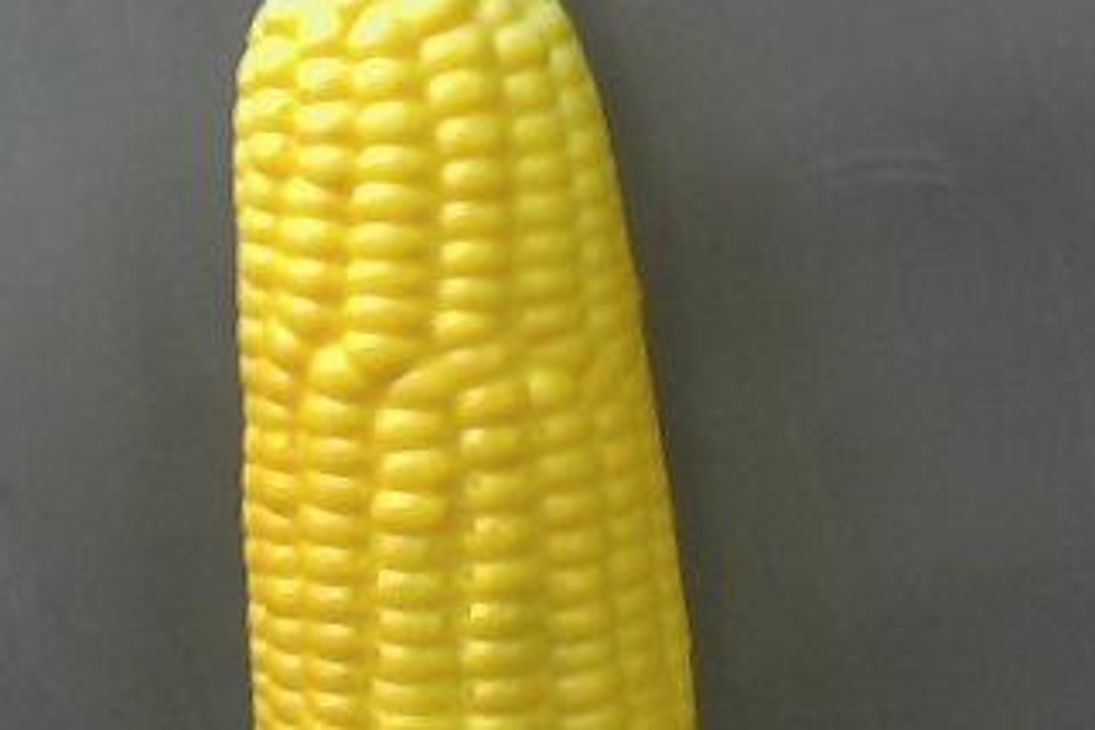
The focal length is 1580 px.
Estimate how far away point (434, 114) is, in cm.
15.2
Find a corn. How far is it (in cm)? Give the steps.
Position in the image: (458, 530)
Edge pixels: (245, 433), (654, 406)
Apparent size = sqrt((654 - 245)^2 + (433 - 406)^2) = 410 px
Real size ≈ 4.3 cm
Distance from the camera = focal length * real size / apparent size = 1580 * 4.3 / 410 = 16.6 cm
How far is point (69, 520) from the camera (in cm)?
20.1
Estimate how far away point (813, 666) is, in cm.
20.0
